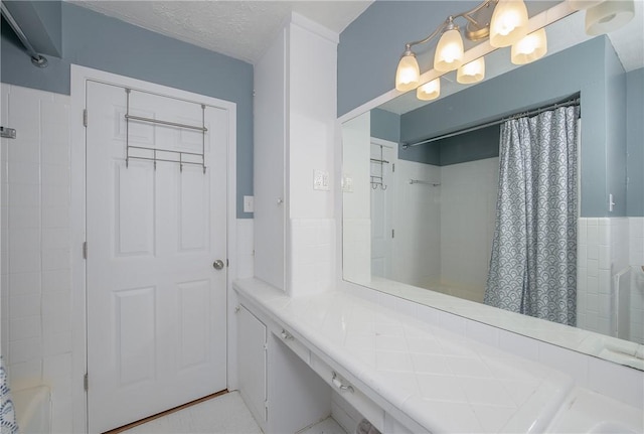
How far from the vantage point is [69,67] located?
57.4 inches

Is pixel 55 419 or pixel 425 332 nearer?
pixel 425 332

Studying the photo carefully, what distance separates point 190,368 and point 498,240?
2000mm

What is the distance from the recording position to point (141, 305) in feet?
5.42

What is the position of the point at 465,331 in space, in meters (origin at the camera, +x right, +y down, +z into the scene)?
(0.57, 0.46, 1.05)

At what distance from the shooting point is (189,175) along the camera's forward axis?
1.79 metres

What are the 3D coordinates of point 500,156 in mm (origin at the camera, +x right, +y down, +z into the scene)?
(706, -239, 1037)

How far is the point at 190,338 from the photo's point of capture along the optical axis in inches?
70.8

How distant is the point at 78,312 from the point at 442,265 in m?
1.98

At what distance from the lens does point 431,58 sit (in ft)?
3.96

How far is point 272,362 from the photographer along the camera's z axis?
1.45 meters

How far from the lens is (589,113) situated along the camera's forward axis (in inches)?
31.9

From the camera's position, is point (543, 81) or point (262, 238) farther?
point (262, 238)

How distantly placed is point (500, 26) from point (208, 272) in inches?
79.0

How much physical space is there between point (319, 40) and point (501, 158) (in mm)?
1323

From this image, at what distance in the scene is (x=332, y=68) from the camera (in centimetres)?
176

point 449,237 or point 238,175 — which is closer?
point 449,237

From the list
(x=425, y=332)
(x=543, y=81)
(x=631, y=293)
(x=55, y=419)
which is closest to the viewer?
(x=631, y=293)

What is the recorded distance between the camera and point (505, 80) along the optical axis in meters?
0.98

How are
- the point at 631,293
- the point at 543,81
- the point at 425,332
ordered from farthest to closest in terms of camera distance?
the point at 425,332
the point at 543,81
the point at 631,293

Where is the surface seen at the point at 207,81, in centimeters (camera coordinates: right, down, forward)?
(-81, -97, 187)

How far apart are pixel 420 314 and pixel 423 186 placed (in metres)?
0.62

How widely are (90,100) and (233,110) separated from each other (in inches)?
32.3
